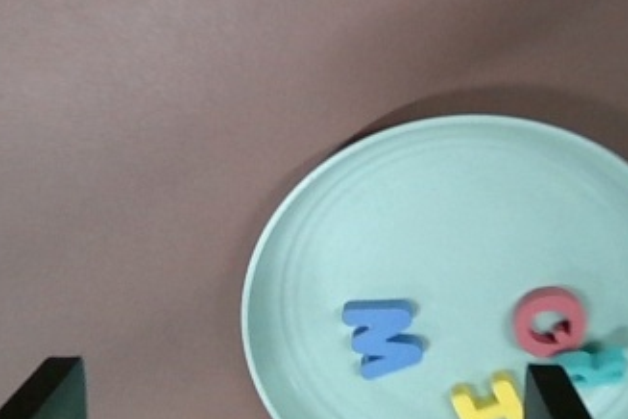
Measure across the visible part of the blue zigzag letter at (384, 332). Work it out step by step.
Actual size ≈ 2.8 cm
Edge pixels: (352, 343), (409, 325)
Size in pixels = sqrt((409 - 352)^2 + (343 - 325)^2) = 60 px
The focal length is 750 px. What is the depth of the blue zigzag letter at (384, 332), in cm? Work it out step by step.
Distance = focal length * actual size / size in pixels = 750 * 2.8 / 60 = 35.0 cm
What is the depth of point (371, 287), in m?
0.345
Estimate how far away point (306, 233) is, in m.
0.335
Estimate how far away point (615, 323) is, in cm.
33.8
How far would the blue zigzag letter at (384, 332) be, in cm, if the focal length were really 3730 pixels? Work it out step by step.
Distance = focal length * actual size / size in pixels = 3730 * 2.8 / 60 = 174.1 cm
